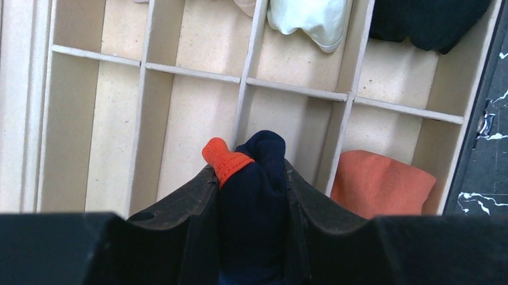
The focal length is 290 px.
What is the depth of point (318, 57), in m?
0.193
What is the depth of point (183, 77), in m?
0.204
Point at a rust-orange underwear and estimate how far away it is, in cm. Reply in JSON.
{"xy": [380, 182], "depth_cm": 15.4}
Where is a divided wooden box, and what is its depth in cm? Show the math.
Location: (293, 91)
Endpoints: (45, 90), (476, 90)
Apparent span = 476 - 45 = 431 px
Real span ~ 23.8 cm
Depth = focal length * real span / apparent span = 290 * 23.8 / 431 = 16.0 cm
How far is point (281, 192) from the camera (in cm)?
11.3
